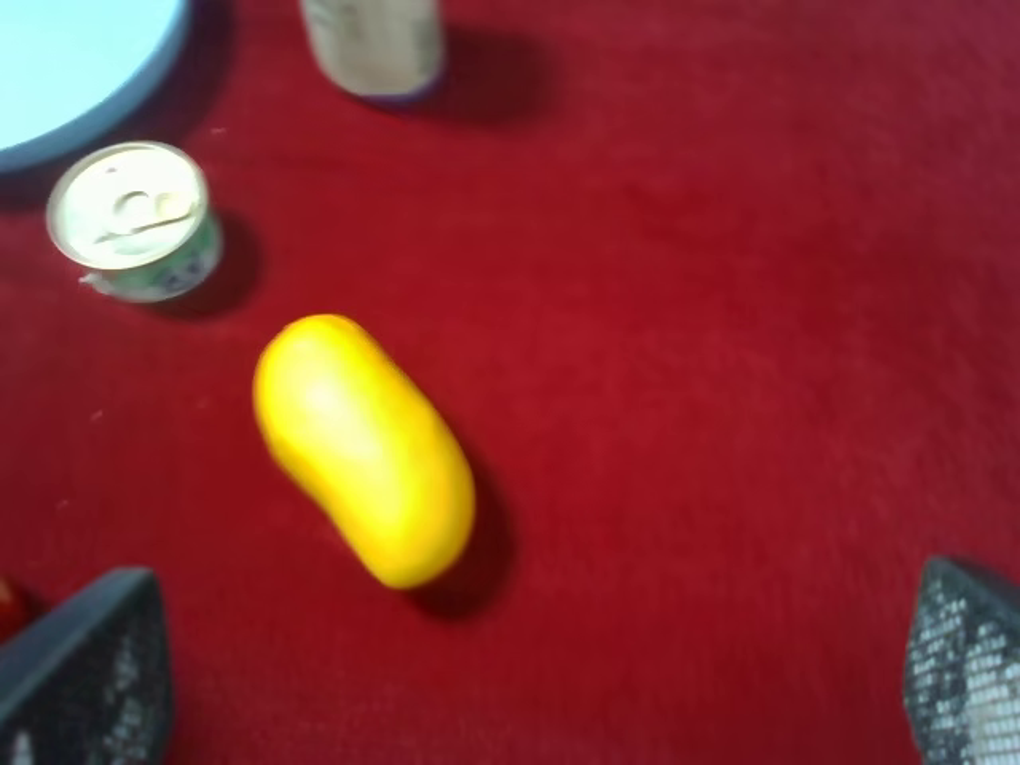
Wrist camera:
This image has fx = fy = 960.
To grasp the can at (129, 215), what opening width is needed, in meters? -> Around 0.065 m, I'd say.
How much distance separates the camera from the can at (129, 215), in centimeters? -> It's roughly 42.2 cm from the lens.
